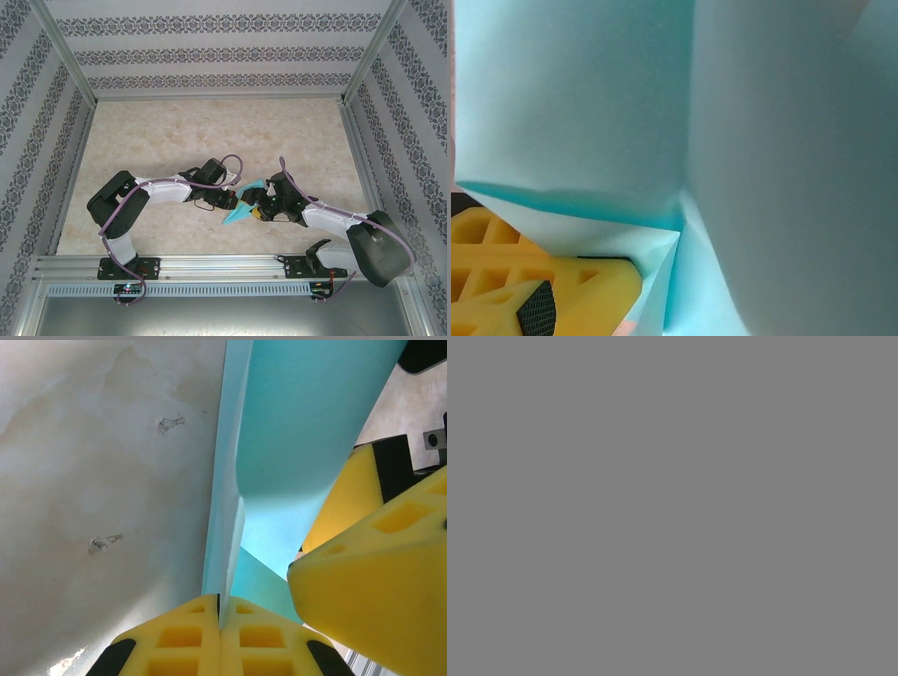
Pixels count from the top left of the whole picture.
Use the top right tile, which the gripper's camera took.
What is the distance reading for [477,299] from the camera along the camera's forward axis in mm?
78

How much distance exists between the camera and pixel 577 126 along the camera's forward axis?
0.082 metres

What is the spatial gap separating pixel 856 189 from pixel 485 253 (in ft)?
0.339

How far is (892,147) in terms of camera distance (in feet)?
0.245

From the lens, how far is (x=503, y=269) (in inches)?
4.23

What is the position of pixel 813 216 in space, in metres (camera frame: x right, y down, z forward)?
(0.036, 0.013, 0.096)

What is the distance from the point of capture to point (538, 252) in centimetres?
11.3

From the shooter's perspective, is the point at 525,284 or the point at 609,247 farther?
the point at 609,247

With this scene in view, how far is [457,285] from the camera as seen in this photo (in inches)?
4.20

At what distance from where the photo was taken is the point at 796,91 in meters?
0.086

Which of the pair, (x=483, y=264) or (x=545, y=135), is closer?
(x=545, y=135)

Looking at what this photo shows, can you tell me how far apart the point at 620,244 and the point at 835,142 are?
0.064 m

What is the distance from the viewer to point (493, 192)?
0.088 metres

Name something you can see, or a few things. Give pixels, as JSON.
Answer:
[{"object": "cyan paper", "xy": [725, 96]}]

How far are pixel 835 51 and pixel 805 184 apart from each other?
0.111ft

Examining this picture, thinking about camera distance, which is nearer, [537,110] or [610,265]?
[537,110]

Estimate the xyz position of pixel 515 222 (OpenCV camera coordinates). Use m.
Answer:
(-0.042, 0.014, 0.098)
